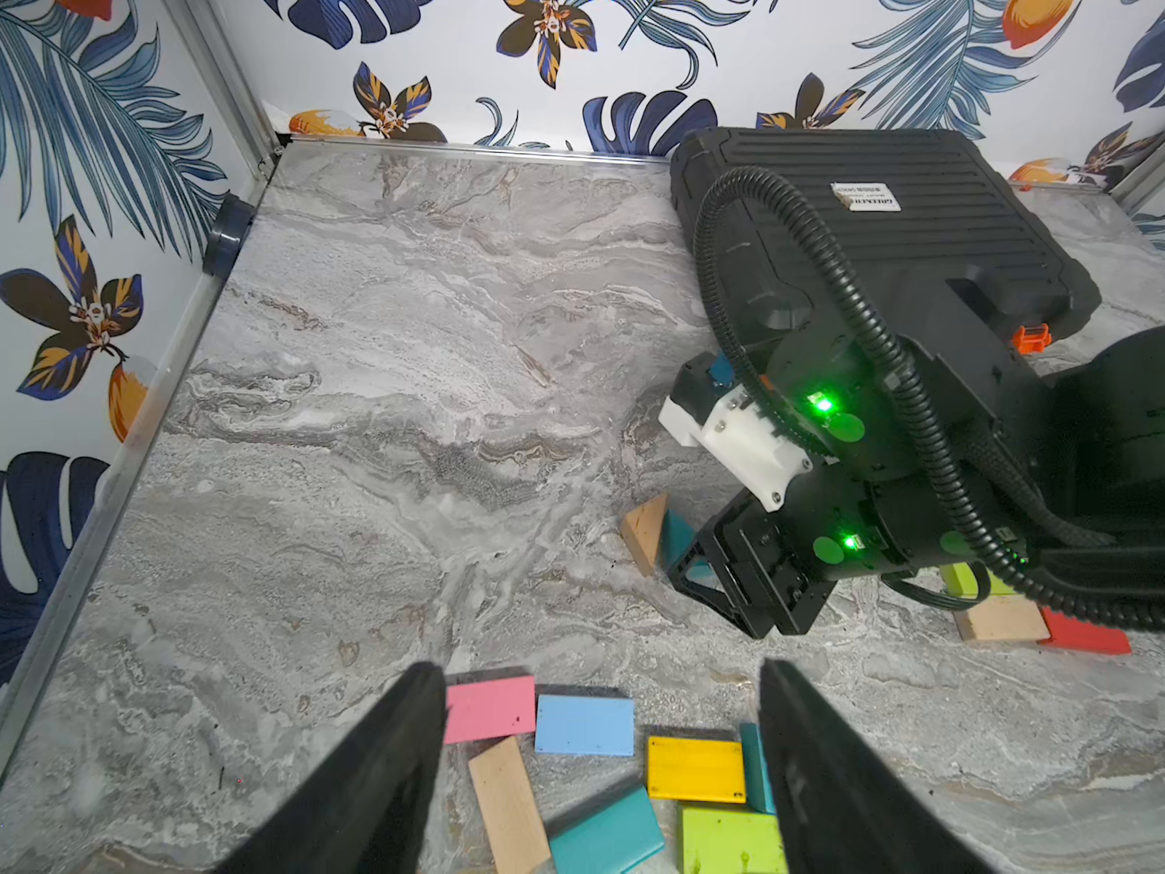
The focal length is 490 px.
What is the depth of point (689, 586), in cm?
32.9
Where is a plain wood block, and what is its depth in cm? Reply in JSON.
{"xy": [514, 827], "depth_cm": 27.5}
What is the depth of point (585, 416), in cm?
42.7
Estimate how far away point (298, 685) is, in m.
0.309
